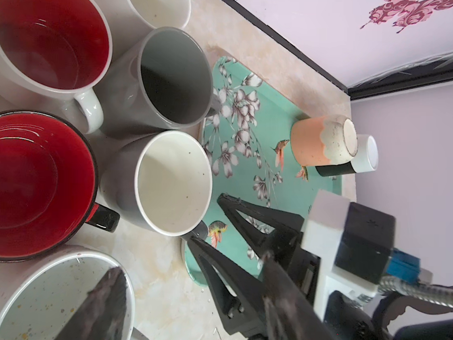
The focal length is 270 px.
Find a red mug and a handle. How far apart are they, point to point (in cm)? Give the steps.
Red mug: at (16, 177), depth ~ 23.6 cm
Handle: at (86, 97), depth ~ 21.5 cm
Offset across the image ~ 9.3 cm
Depth offset = 23.6 - 21.5 = 2.1 cm
Total distance = sqrt(offset across the image**2 + depth offset**2) = sqrt(9.3**2 + 2.1**2) = 9.5 cm
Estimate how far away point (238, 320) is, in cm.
22.1
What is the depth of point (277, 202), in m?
0.486
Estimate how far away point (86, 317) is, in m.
0.070
